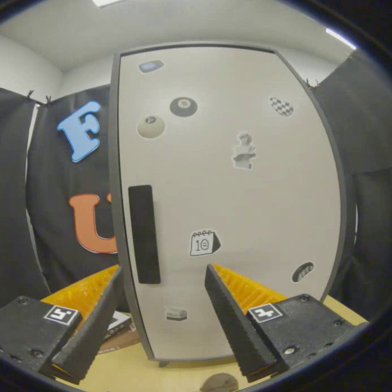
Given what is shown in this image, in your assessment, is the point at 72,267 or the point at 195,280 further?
the point at 72,267

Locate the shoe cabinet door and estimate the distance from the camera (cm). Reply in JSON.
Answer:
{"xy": [244, 188], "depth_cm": 24.6}

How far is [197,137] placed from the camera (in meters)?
0.248

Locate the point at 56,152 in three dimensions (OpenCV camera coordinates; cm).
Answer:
(-74.1, -28.4, 76.9)

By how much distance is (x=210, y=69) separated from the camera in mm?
253

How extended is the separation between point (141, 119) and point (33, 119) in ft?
3.769

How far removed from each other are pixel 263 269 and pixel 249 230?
74 mm

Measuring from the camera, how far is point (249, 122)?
0.249 m

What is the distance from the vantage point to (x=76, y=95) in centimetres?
78.0

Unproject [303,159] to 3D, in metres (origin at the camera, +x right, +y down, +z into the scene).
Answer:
(0.171, -0.064, 0.249)

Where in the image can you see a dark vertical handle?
(144, 234)

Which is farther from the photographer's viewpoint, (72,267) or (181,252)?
(72,267)

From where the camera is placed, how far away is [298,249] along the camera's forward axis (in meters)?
0.247

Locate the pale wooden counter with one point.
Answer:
[137, 374]

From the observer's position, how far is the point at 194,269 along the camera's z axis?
0.797 ft

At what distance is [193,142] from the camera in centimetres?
24.7

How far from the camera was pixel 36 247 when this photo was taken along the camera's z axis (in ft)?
2.485

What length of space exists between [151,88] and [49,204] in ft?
2.992

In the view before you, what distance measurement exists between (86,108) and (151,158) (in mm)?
886
